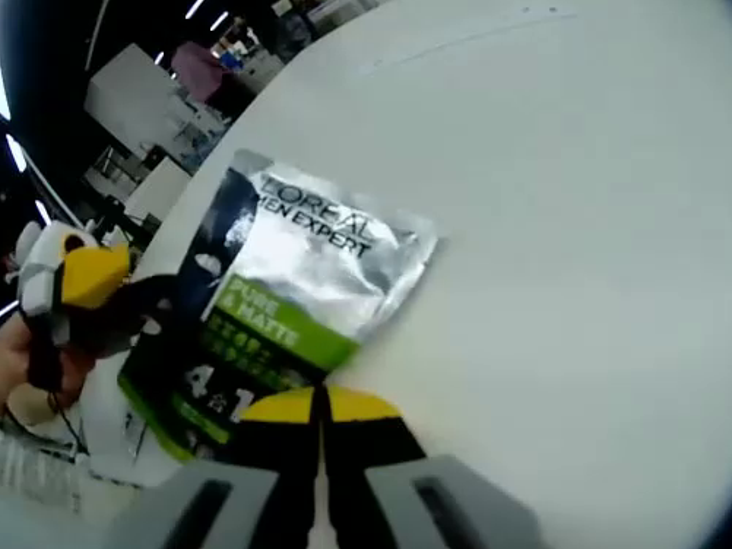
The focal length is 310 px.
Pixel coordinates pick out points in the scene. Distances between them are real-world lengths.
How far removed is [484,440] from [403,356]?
0.044 metres

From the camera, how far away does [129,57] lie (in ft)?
8.365

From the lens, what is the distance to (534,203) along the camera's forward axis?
115 mm

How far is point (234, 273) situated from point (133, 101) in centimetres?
467.7

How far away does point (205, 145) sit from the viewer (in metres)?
3.024

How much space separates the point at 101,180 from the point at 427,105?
548.8cm

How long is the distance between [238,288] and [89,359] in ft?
0.478

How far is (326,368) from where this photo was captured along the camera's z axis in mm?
116

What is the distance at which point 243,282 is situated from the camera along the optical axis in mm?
121

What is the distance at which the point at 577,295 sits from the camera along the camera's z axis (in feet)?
0.284

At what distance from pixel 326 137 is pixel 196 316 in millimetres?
209

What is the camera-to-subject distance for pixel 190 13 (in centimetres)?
299.2

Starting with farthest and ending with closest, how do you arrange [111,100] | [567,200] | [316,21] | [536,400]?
[111,100]
[316,21]
[567,200]
[536,400]

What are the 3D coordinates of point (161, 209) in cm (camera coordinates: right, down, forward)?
(-130.8, -40.5, 162.7)

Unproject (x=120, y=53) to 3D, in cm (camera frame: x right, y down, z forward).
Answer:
(-340.9, -315.7, 242.5)

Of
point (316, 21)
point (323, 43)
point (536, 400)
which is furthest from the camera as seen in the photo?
point (316, 21)

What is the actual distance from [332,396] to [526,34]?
30.6 centimetres

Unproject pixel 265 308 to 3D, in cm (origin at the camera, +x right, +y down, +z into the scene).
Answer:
(-4.0, 1.4, 11.8)

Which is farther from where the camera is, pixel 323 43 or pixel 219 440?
pixel 323 43

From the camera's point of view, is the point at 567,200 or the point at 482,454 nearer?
the point at 482,454

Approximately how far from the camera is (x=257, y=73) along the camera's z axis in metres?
2.165

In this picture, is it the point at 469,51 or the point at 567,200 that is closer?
the point at 567,200

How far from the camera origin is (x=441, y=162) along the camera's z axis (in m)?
0.160
